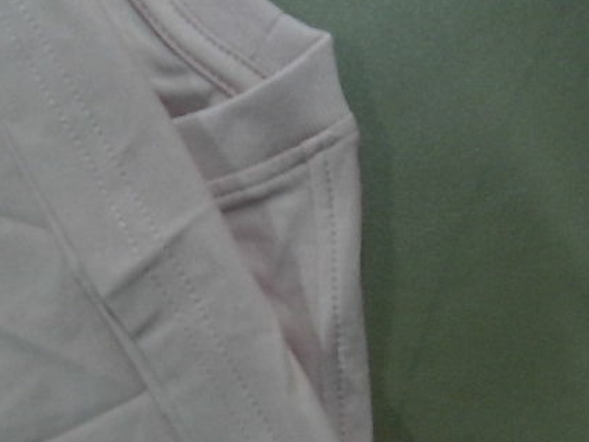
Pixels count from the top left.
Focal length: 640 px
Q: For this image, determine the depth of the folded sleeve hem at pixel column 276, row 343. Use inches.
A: The camera is 5.6 inches from the folded sleeve hem at pixel column 276, row 343.
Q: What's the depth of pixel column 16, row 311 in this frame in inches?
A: Close to 5.9 inches.
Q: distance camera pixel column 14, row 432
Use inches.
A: About 5.8 inches.
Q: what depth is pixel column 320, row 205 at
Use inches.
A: Depth: 6.0 inches.
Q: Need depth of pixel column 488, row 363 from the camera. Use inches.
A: 5.9 inches.
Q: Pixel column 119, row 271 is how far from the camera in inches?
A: It's roughly 5.7 inches from the lens.
